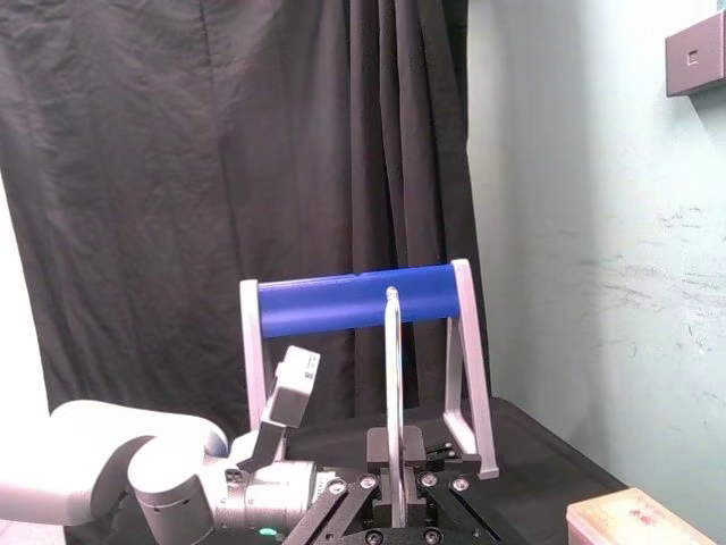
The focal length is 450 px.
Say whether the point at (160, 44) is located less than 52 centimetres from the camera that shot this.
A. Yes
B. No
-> B. No
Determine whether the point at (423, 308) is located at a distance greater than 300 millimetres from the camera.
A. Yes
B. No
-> A. Yes
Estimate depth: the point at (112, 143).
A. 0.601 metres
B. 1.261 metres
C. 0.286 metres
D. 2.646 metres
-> B. 1.261 metres
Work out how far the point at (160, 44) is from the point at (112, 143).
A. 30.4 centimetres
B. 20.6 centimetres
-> A. 30.4 centimetres
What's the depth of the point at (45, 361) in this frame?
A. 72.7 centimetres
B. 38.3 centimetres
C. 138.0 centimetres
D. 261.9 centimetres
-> C. 138.0 centimetres
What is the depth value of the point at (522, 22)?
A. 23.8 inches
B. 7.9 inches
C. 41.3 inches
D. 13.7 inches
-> C. 41.3 inches
